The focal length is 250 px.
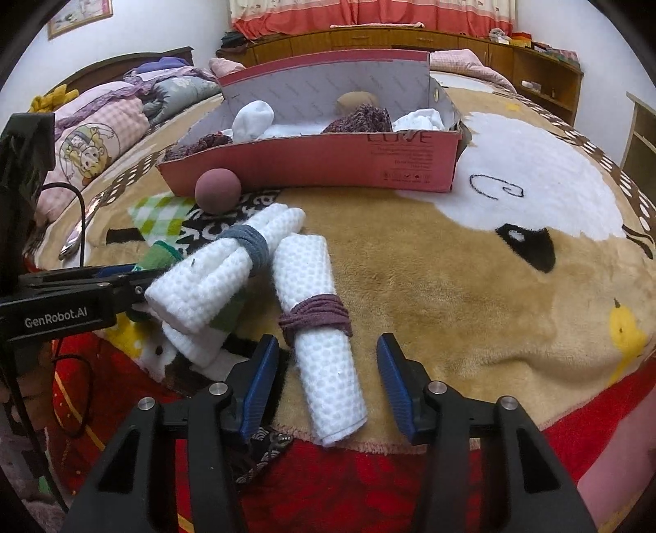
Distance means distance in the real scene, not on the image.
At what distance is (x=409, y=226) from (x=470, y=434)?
0.12 meters

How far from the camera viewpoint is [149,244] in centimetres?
19.5

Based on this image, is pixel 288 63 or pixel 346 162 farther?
pixel 288 63

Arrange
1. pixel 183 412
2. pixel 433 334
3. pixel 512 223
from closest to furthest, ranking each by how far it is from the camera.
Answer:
pixel 183 412
pixel 433 334
pixel 512 223

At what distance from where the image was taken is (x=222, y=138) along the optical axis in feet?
0.70

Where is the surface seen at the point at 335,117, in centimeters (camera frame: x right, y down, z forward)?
(0.9, -20.1, 27.6)

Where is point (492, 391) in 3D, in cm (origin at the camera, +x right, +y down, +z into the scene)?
(8.0, 5.6, 9.4)

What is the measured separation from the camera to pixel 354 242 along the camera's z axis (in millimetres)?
149

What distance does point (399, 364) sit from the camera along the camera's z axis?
89mm

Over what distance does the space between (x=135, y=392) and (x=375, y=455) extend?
0.15 metres

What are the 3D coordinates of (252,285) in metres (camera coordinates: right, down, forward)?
(-0.048, 0.006, 0.153)

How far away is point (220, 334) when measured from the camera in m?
0.13

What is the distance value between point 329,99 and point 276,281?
10.48 inches

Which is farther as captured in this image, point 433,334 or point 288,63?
point 288,63

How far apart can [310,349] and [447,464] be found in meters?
0.07

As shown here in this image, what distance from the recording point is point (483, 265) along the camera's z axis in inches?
4.86

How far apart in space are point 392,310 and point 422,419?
6.8cm

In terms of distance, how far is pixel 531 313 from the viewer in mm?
104

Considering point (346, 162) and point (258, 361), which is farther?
point (346, 162)

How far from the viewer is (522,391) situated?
0.09 metres

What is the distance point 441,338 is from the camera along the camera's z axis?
114 mm

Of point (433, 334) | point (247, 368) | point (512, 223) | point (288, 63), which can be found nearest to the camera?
point (247, 368)

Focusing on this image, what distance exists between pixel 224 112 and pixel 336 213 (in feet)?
0.87
